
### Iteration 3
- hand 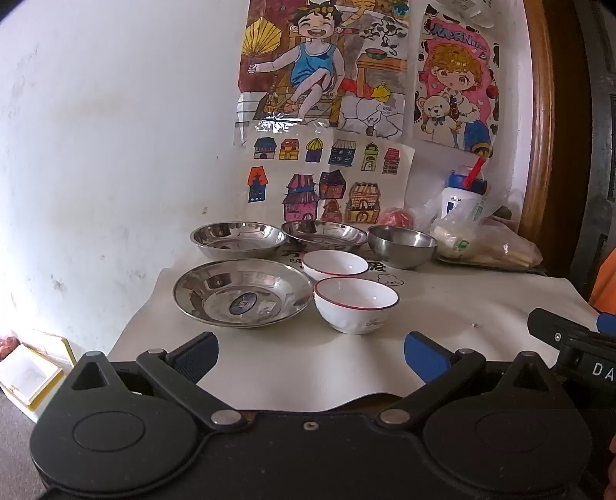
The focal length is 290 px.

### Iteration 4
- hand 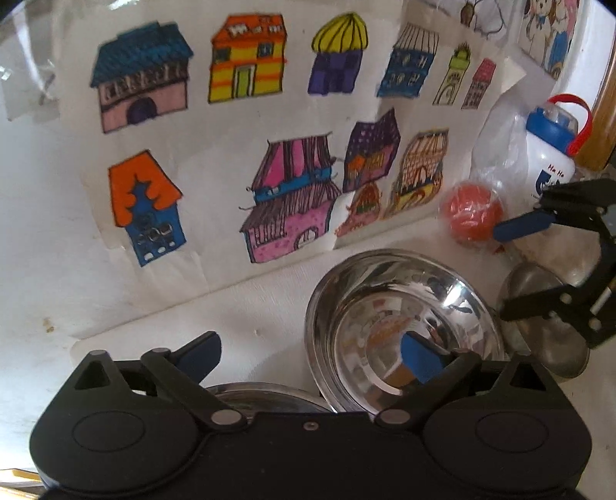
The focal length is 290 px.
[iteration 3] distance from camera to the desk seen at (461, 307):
35 cm
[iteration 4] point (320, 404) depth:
15 cm
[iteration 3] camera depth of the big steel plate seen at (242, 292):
34 cm
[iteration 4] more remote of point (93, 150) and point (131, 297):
Point (131, 297)
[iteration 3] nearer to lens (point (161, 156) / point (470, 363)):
Point (470, 363)
